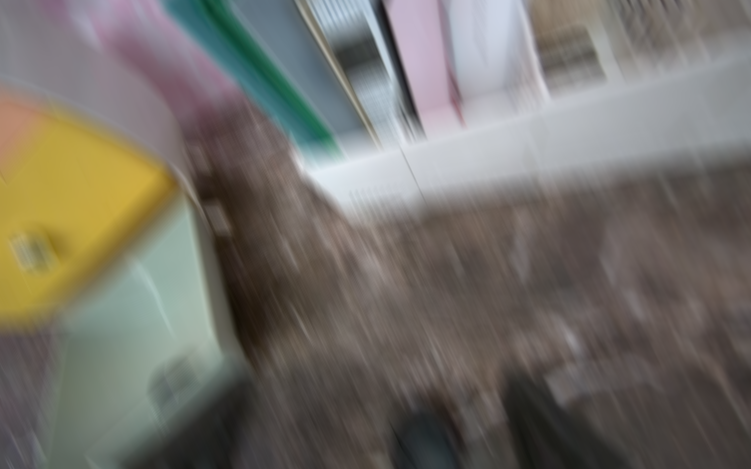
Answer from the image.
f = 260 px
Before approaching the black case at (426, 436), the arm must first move 35mm right and 99mm down.
